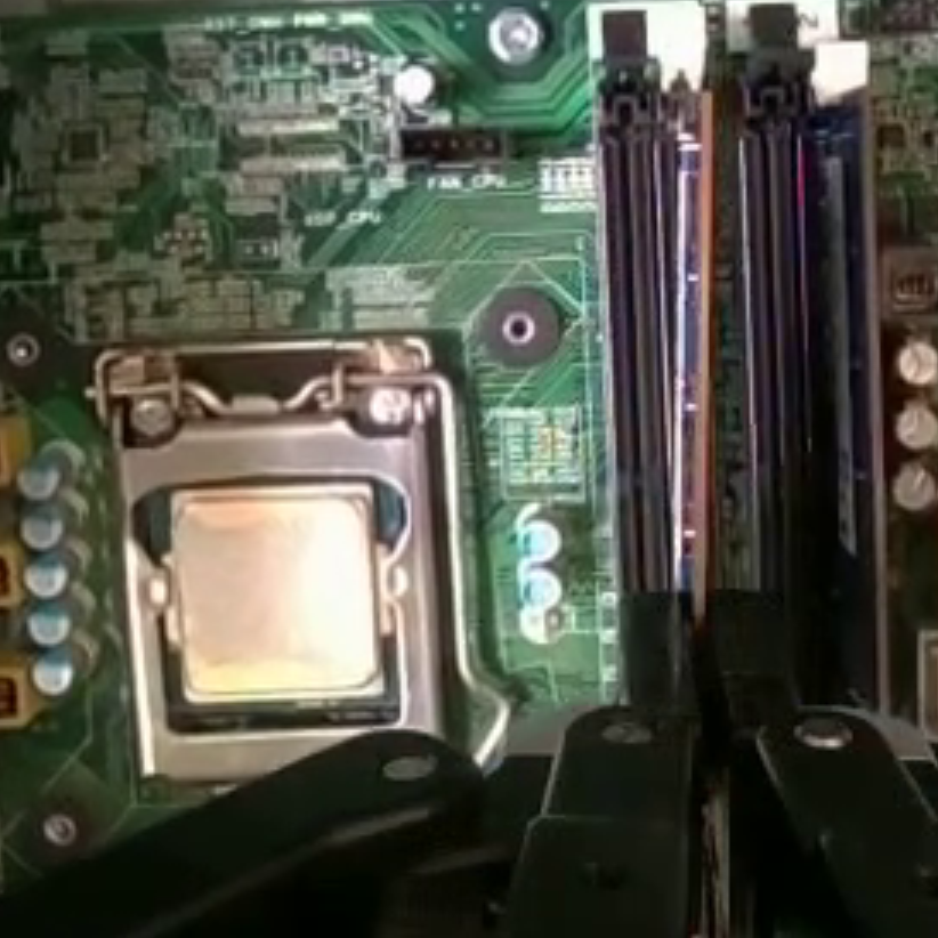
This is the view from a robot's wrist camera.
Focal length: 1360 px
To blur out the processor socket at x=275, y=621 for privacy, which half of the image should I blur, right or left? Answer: left
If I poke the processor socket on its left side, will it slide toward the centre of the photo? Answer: yes
